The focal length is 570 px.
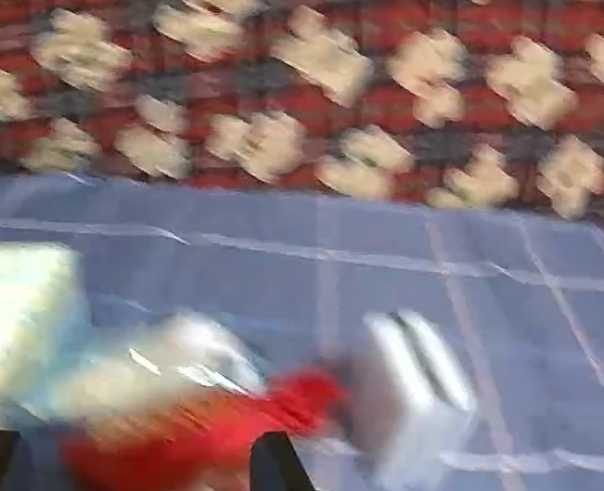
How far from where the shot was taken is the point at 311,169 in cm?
50.6

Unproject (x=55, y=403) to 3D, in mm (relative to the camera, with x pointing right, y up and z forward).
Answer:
(-103, -67, 218)

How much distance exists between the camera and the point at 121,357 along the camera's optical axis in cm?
25.0

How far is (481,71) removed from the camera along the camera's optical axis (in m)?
0.459

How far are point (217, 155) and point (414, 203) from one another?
0.592 feet

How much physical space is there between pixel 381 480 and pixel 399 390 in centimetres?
4.6

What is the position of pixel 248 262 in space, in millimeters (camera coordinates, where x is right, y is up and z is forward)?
(-37, -11, 389)

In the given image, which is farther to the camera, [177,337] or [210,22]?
[210,22]

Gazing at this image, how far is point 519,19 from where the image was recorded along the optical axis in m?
0.436

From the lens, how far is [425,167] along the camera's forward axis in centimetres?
50.4

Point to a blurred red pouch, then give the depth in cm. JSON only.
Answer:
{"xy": [187, 448], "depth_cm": 18.5}

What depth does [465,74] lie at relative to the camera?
46.1 centimetres

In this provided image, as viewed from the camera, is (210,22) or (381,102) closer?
(210,22)

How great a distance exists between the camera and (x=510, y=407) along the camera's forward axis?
0.931ft

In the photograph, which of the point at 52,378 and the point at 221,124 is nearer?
the point at 52,378

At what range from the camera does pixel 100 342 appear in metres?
0.263

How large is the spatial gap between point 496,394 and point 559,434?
0.043 metres

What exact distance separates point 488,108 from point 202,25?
9.85 inches
